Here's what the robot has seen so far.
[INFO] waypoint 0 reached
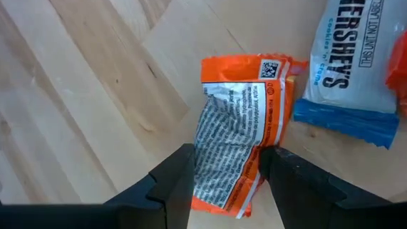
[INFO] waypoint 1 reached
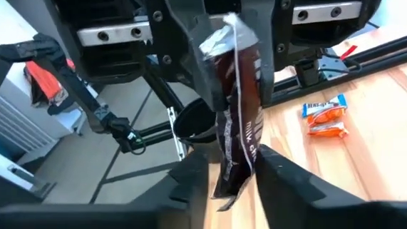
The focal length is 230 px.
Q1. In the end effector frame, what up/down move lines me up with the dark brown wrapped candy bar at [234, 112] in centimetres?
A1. Up 3.0 centimetres

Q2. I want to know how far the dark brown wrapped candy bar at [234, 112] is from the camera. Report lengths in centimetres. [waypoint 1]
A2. 7.8 centimetres

